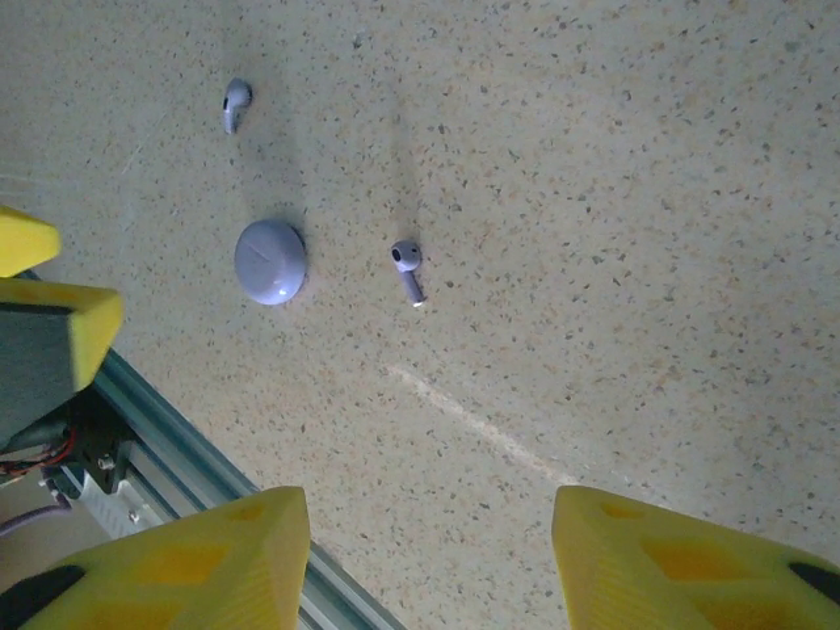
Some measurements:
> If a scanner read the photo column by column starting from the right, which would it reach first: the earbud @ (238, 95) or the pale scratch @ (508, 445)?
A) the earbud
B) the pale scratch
B) the pale scratch
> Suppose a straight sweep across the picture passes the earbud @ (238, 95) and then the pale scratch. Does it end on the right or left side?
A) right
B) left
A) right
